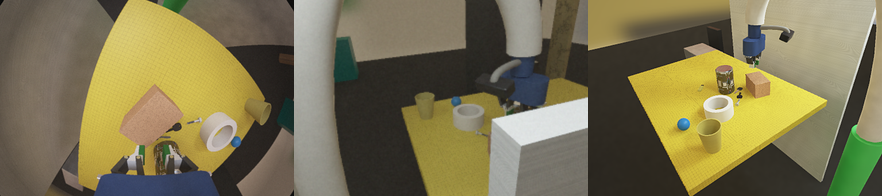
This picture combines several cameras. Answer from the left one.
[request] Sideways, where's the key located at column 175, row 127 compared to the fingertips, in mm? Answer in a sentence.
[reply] The off-center distance of the key located at column 175, row 127 from the gripper centerline is 64 millimetres right.
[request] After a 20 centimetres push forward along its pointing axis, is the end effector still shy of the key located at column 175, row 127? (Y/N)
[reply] N.
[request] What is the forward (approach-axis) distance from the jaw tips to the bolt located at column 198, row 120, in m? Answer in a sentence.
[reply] Along where the gripper points, the separation between its tips and the bolt located at column 198, row 120 is 0.112 metres.
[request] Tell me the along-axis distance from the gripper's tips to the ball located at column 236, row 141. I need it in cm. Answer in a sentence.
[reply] Ignoring sideways offset, the ball located at column 236, row 141 is ahead of the fingertips along the tool axis by 9.6 centimetres.
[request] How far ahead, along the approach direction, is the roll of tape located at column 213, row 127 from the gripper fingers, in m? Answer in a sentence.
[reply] For the fingertips to be even with the roll of tape located at column 213, row 127, the arm must advance 0.080 metres.
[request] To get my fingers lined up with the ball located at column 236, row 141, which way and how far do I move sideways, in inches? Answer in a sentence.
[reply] Taken left-right from the claw, the ball located at column 236, row 141 is located 11.9 inches right.
